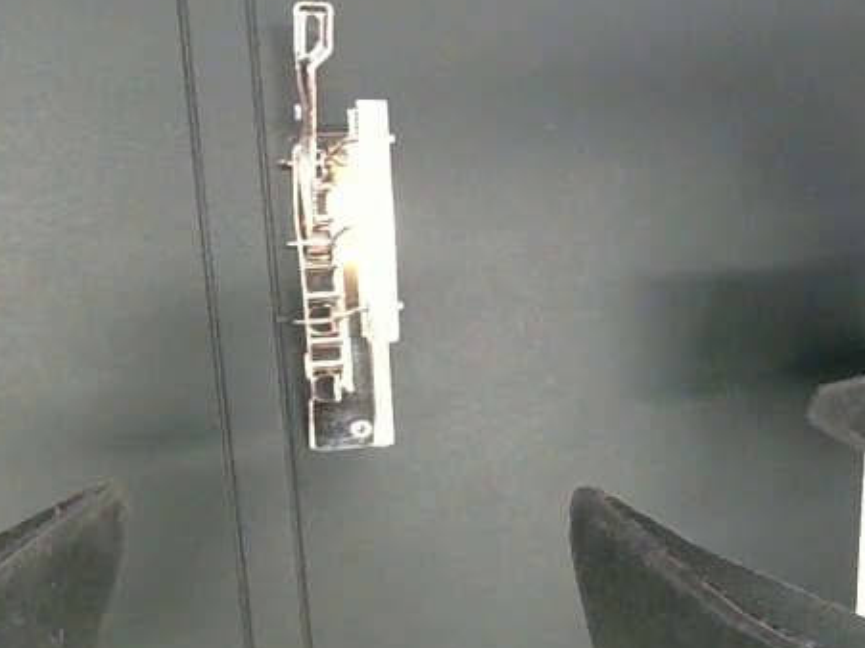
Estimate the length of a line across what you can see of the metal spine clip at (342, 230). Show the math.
Physical span ≈ 13.2 cm
Edges: (330, 6), (355, 447)
Span in the image = √((355 - 330)² + (447 - 6)²) = 442 px
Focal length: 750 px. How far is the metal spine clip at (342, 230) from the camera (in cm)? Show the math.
Distance = focal length × physical span / span in the image = 750 × 13.2 / 442 = 22.4 cm
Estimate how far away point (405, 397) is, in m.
0.253
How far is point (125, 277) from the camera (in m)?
0.224
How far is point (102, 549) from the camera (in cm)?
13.7
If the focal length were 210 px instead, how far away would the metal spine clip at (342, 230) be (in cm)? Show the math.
Distance = focal length × physical span / span in the image = 210 × 13.2 / 442 = 6.3 cm
